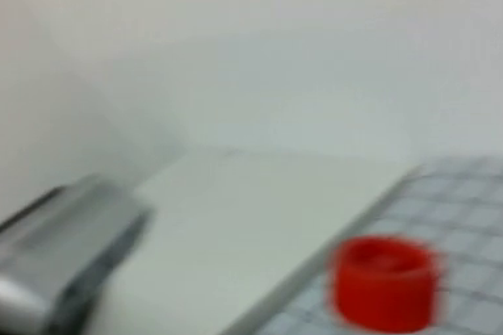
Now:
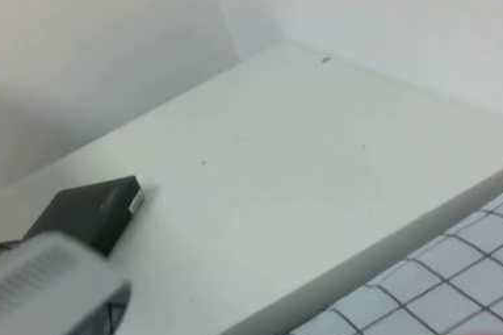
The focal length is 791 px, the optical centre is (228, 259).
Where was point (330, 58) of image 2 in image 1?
[234, 151]
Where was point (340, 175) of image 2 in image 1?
[261, 227]
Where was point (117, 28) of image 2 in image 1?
[46, 164]
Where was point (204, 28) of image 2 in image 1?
[121, 153]
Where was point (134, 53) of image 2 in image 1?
[64, 183]
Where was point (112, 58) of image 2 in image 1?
[45, 190]
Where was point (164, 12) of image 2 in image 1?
[85, 145]
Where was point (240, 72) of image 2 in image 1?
[161, 178]
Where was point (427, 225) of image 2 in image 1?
[336, 243]
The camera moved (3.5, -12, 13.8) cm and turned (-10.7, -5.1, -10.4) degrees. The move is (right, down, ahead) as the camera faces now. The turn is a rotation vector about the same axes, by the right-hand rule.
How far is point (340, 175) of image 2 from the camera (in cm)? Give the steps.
Same point in image 1: (261, 227)
Lens distortion: small
With the camera's turn undone = (261, 227) rotated by (10.7, 5.1, 10.4) degrees = (353, 89)
Shift in y = 89 − 175 = -86 px
Pixels from centre = 89 − 259 = -170 px
Depth = (focal length × move down − pixels from centre × move ahead) / shift = (791 × (-12) − (-170) × 13.8) / (-86) = (-9492 − (-2346)) / (-86) = -7146 / (-86) = 83.1 cm
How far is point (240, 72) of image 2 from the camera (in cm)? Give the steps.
Same point in image 1: (161, 178)
Lens distortion: small
With the camera's turn undone = (161, 178) rotated by (10.7, 5.1, 10.4) degrees = (260, 20)
Shift in y = 20 − 72 = -52 px
Pixels from centre = 20 − 259 = -239 px
Depth = (focal length × move down − pixels from centre × move ahead) / shift = (791 × (-12) − (-239) × 13.8) / (-52) = (-9492 − (-3298.2)) / (-52) = -6193.8 / (-52) = 119.1 cm
